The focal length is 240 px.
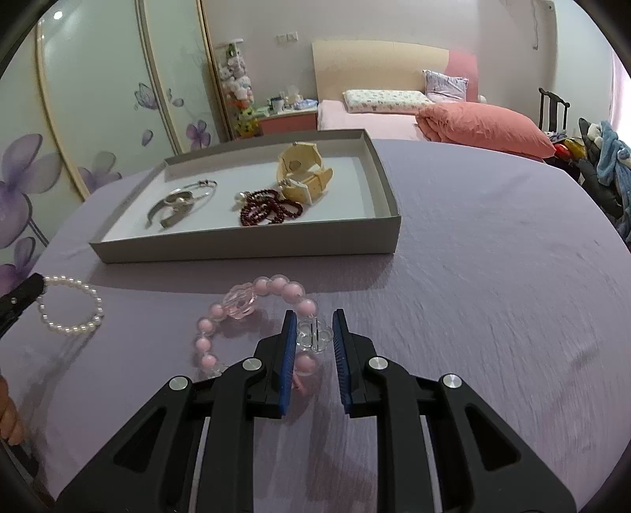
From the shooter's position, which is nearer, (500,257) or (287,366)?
(287,366)

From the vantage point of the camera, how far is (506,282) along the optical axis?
0.148 metres

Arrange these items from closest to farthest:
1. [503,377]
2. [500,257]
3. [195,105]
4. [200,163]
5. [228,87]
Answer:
[503,377], [500,257], [200,163], [195,105], [228,87]

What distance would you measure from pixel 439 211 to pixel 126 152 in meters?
1.369

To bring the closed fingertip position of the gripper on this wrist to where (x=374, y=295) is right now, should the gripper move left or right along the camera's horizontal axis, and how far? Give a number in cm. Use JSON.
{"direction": "right", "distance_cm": 3.8}

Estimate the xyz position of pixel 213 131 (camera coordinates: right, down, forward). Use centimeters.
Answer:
(-87.0, -106.9, 176.4)

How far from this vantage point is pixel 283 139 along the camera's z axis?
31.5cm

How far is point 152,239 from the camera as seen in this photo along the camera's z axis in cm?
17.8

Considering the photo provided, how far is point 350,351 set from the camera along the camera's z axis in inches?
3.44

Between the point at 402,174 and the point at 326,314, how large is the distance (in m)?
0.203

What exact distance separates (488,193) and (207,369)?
0.324 m

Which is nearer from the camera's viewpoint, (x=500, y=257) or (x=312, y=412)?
(x=312, y=412)

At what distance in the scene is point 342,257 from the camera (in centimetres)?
18.4

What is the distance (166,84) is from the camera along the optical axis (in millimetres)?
1039

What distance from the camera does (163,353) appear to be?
0.457 ft

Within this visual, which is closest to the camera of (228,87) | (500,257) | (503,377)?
(503,377)

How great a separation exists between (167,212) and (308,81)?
2043mm

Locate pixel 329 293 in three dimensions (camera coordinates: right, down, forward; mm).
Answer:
(10, 25, 164)

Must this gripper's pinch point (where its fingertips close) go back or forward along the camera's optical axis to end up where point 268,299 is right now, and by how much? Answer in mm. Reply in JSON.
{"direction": "forward", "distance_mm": 35}

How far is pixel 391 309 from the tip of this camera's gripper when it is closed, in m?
0.052

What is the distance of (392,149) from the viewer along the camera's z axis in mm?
320

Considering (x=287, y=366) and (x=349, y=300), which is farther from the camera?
(x=349, y=300)

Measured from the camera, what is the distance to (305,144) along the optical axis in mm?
256

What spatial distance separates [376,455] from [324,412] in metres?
0.037

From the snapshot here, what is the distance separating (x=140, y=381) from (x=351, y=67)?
2.208 m

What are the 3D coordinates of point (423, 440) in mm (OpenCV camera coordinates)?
(27, 46, 44)

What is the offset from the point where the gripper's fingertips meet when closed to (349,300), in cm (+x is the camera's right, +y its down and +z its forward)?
(2.2, -0.8, 2.9)
